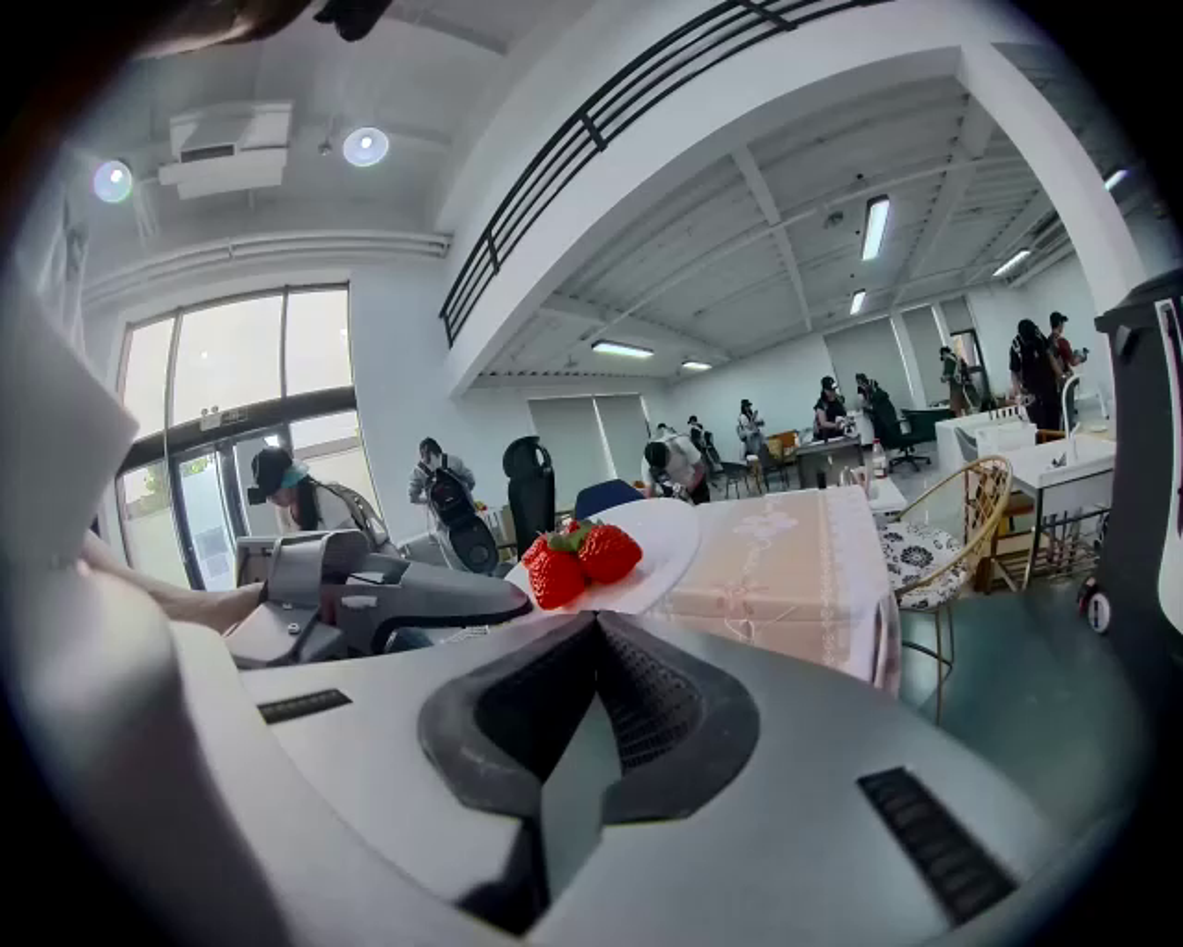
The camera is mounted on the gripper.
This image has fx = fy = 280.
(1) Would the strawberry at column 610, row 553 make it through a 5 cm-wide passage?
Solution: Yes
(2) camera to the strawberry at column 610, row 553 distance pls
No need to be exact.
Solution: About 15 cm
